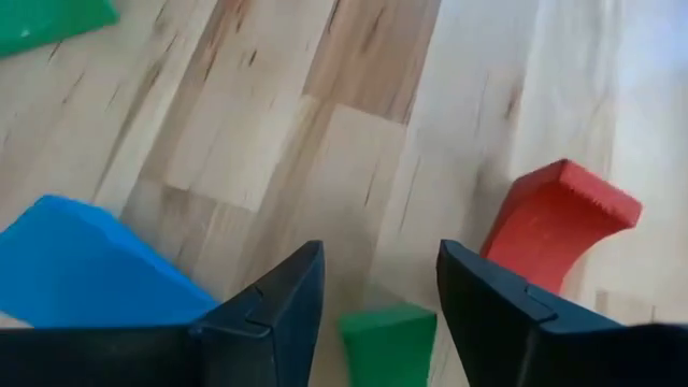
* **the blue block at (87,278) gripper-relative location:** 0.087 m to the left; 0.003 m down; 0.010 m back.
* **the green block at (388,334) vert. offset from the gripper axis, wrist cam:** 0.025 m down.
